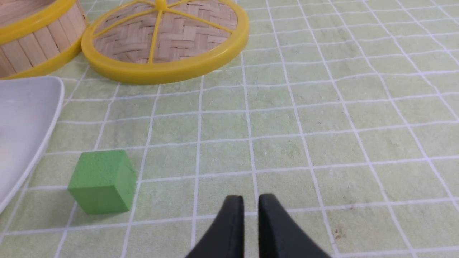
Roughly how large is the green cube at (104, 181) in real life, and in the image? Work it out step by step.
Real size ≈ 5.1 cm
Edges: (69, 184), (136, 180)
Size in pixels = √((136 − 69)² + (184 − 180)²) = 67 px
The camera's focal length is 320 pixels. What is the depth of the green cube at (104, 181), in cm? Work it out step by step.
Distance = focal length × real size ÷ size in pixels = 320 × 5.1 ÷ 67 = 24.4 cm
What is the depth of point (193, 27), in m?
0.411
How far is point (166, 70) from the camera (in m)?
0.370
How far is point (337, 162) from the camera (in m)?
0.276
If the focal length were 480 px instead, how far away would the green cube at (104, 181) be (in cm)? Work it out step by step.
Distance = focal length × real size ÷ size in pixels = 480 × 5.1 ÷ 67 = 36.5 cm
